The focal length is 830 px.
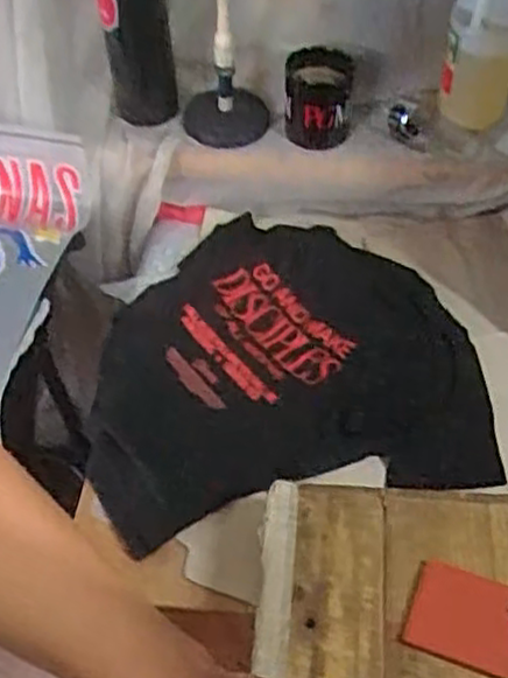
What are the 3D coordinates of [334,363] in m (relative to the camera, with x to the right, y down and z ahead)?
(0.096, 0.029, 0.981)

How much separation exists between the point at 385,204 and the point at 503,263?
0.182 m

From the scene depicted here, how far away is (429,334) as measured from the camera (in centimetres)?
102.6

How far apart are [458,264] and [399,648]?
1.853 ft

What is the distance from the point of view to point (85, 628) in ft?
1.445

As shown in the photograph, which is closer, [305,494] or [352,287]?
[305,494]

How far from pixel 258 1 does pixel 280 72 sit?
9.8 centimetres

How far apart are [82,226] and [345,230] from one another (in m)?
0.358

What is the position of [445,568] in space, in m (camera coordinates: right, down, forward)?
(0.165, 0.198, 0.710)

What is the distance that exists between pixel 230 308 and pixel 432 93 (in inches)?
17.04

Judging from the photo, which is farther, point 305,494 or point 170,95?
point 170,95

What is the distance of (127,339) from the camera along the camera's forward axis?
1148 millimetres

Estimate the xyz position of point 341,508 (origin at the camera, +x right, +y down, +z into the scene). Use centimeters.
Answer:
(8.2, 15.6, 76.7)

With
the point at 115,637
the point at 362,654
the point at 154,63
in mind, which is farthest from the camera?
the point at 154,63

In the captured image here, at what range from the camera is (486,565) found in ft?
2.371

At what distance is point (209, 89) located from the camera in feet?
3.793

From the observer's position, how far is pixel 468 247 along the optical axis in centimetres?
111.2

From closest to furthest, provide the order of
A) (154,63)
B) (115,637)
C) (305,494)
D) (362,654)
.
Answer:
(115,637), (362,654), (305,494), (154,63)

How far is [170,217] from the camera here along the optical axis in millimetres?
1164

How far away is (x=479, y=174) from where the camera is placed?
3.546 ft

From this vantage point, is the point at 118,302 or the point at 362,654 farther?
the point at 118,302

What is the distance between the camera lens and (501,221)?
113.7 cm

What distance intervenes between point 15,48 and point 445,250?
60.4 cm
